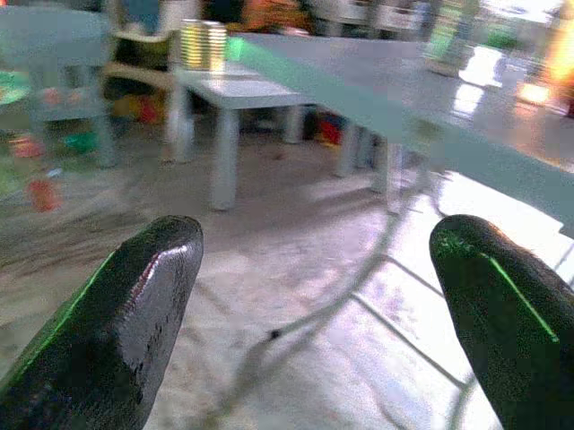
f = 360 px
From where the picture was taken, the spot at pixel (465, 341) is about 88 millimetres away.
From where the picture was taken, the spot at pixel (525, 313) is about 66 millimetres away.
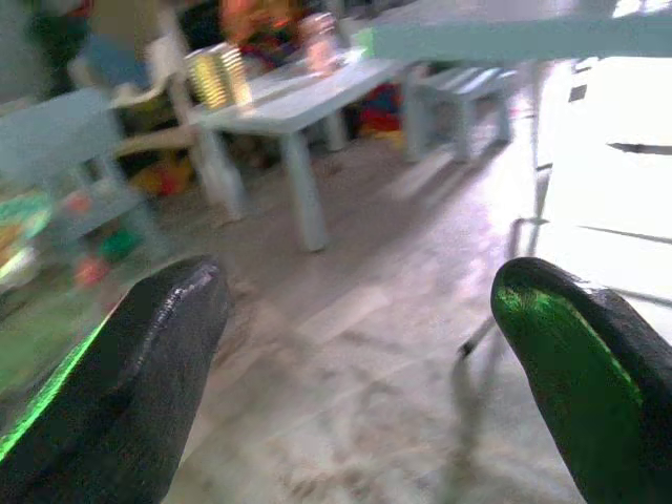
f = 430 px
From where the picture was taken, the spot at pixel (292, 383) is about 1025 millimetres away.
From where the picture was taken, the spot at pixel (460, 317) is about 1111 millimetres away.
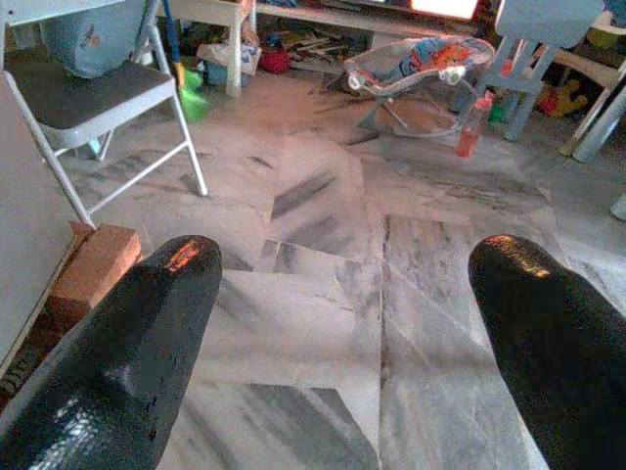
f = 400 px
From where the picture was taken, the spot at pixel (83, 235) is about 834 millimetres away.
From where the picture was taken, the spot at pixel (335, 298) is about 1054 millimetres away.
